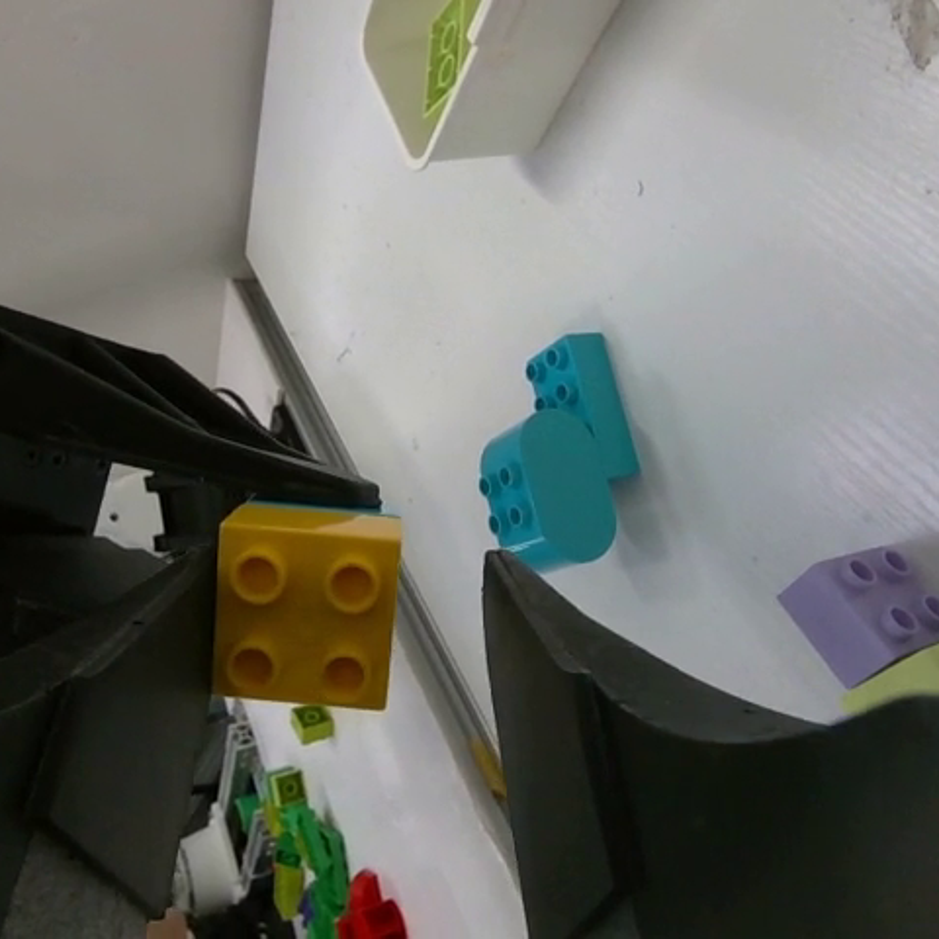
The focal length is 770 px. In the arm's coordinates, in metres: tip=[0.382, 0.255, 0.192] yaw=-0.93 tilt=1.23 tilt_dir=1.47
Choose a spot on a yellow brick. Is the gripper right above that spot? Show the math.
Yellow brick: at (308, 576)
Going straight down, the gripper lands at: (904, 481)
Gap right in the picture ≈ 0.012 m (measured parallel to the ground, though from here the point appears left of the landing spot)
Gap up in the picture ≈ 0.002 m
Picture right, in the arm's axes = (cos(yaw), sin(yaw)) = (cos(-0.93), sin(-0.93)) = (0.598, -0.802)
Picture up, in the arm's axes = (-sin(yaw), cos(yaw)) = (0.802, 0.598)
Move = gap right * picture right + gap up * picture up = 0.012 * (0.598, -0.802) + 0.002 * (0.802, 0.598) = (0.009, -0.008) m
Goal = tip + move = (0.382, 0.255) + (0.009, -0.008) = (0.391, 0.247) m
Distance to move = sqrt(0.009^2 + (-0.008)^2) = 0.012 m
Lined up (within 0.02 m)? 0.012 < 0.02, so yes
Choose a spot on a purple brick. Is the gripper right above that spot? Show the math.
Purple brick: at (863, 607)
Going straight down, the gripper lands at: (904, 481)
Gap right in the picture ≈ 0.009 m (measured parallel to the ground, though from here the point appears left of the landing spot)
Gap up in the picture ≈ -0.032 m
Picture right, in the arm's axes = (cos(yaw), sin(yaw)) = (cos(-0.93), sin(-0.93)) = (0.598, -0.802)
Picture up, in the arm's axes = (-sin(yaw), cos(yaw)) = (0.802, 0.598)
Move = gap right * picture right + gap up * picture up = 0.009 * (0.598, -0.802) + (-0.032) * (0.802, 0.598) = (-0.020, -0.026) m
Goal = tip + move = (0.382, 0.255) + (-0.020, -0.026) = (0.362, 0.229) m
Distance to move = sqrt((-0.020)^2 + (-0.026)^2) = 0.033 m
Lined up (within 0.02 m)? 0.033 >= 0.02, so no
